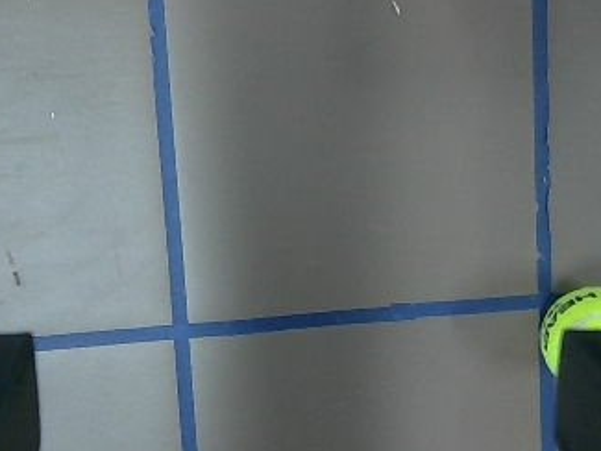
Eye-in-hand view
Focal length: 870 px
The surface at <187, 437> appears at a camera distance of 0.579 metres.
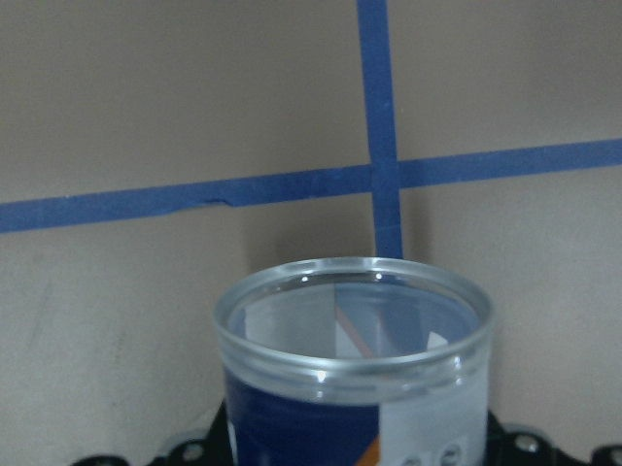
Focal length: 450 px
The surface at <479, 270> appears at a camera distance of 0.169 metres.
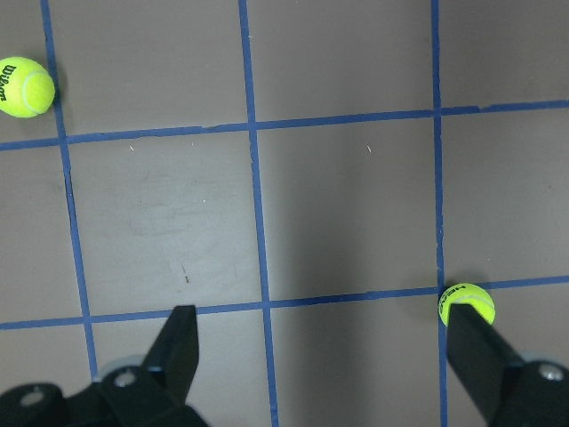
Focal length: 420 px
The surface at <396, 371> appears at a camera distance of 0.576 metres.
